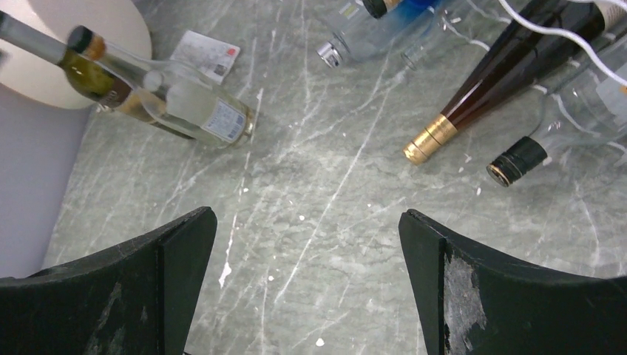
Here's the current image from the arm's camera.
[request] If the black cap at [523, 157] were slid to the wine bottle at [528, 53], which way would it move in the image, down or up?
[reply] up
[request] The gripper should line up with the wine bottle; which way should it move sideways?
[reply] right
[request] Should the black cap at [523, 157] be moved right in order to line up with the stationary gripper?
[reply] No
